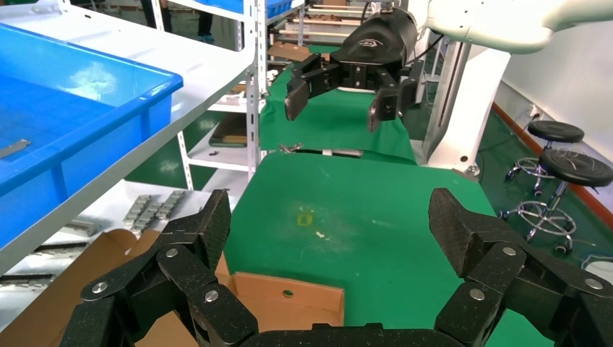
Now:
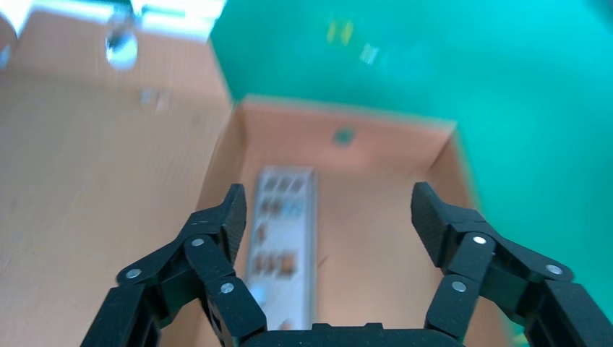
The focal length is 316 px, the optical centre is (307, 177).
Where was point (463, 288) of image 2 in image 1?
on the gripper
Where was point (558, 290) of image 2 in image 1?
on the gripper
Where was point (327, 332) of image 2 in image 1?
on the gripper
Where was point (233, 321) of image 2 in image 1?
on the gripper
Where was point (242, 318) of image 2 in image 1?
on the gripper
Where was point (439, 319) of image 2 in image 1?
on the gripper
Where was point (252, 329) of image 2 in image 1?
on the gripper
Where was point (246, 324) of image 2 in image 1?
on the gripper
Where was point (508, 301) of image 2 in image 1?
on the gripper
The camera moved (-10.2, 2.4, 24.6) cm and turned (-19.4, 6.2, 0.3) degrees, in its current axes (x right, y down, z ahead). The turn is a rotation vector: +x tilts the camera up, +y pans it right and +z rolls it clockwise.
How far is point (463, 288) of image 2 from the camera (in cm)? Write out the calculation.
Same point in image 1: it moves with the camera, so can't triangulate
Depth ≈ 8.8 cm
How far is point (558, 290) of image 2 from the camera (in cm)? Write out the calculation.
Same point in image 1: it moves with the camera, so can't triangulate
Depth ≈ 9.0 cm
